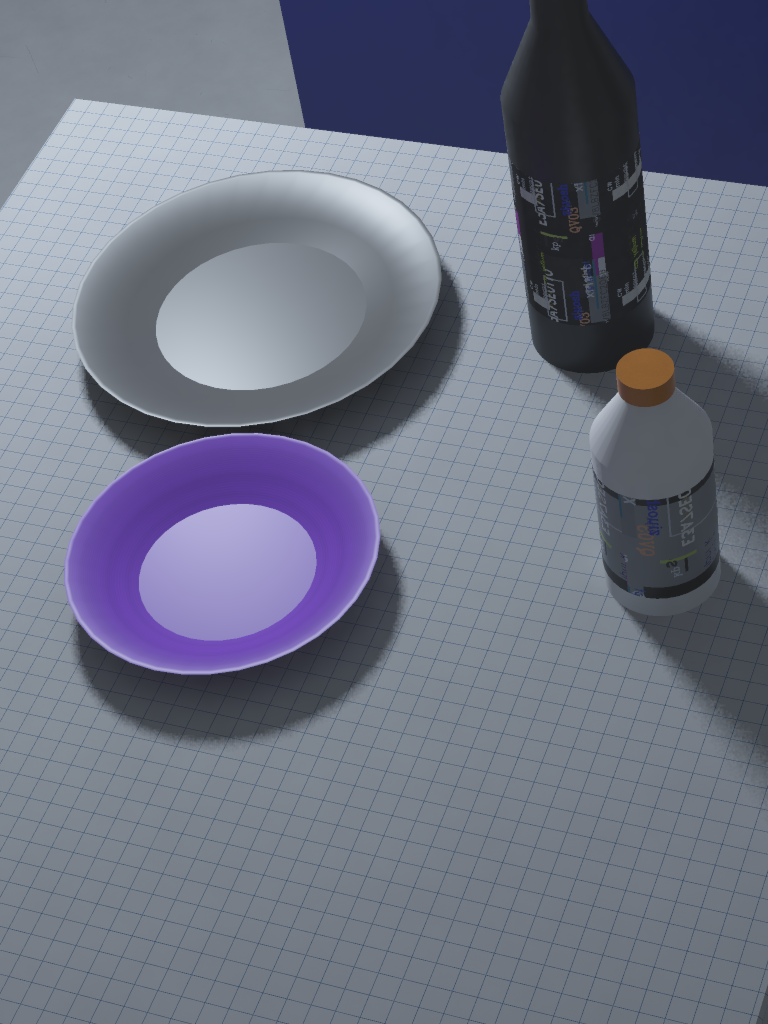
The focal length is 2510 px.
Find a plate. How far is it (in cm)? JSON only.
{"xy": [221, 553], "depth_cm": 145.7}
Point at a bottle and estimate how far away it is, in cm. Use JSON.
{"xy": [655, 490], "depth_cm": 131.0}
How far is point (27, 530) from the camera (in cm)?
149.7
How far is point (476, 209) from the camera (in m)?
1.637
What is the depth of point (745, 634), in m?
1.368
